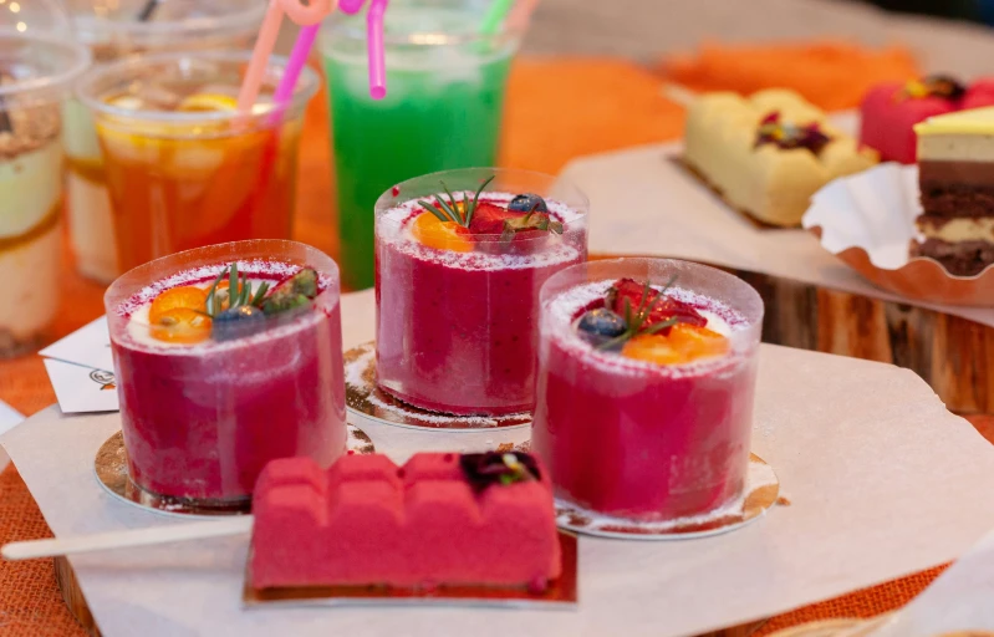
[request] Give me the width of the pink dessert in glass near column 227, row 367, please.
(1) 13 cm
(2) 8 cm
(3) 21 cm
(4) 34 cm
[reply] 2
[request] The strawberry slice garnish near column 652, row 301: how long?
(1) 2 cm
(2) 3 cm
[reply] 2
[request] Calculate the distance from the strawberry slice garnish near column 652, row 301 to the pink dessert in glass near column 227, row 367.
(1) 25 cm
(2) 13 cm
(3) 46 cm
(4) 85 cm
[reply] 2
[request] distance from camera to the pink dessert in glass near column 227, row 367?
(1) 56 cm
(2) 27 cm
(3) 13 cm
(4) 113 cm
[reply] 1
